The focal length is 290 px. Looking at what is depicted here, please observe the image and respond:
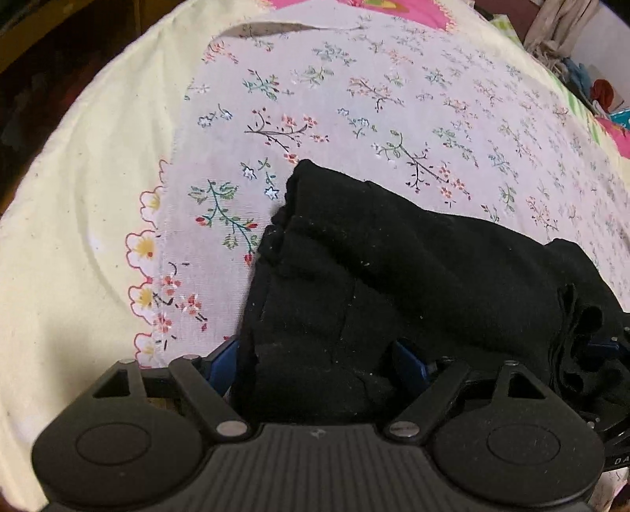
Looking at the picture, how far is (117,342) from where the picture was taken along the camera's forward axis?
0.360 ft

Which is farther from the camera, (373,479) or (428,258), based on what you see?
(428,258)

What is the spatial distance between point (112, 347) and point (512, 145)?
422 mm

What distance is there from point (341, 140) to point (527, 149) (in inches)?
11.27

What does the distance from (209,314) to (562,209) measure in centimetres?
40.5

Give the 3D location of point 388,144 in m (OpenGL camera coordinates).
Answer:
(0.057, 0.102, -0.211)

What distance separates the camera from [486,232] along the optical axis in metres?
0.180

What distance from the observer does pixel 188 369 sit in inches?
3.35

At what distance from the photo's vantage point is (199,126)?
159 millimetres

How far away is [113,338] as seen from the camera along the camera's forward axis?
0.359 feet

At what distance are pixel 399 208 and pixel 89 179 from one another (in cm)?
18.2

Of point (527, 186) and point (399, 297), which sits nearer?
point (399, 297)

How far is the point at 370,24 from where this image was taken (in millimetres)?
298

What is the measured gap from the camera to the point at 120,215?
0.415 feet

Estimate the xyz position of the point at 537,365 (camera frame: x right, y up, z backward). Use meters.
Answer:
(0.157, -0.066, -0.157)

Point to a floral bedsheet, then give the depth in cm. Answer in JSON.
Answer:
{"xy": [354, 98], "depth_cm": 22.2}

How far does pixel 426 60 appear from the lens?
0.290 metres

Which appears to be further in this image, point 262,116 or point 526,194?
point 526,194
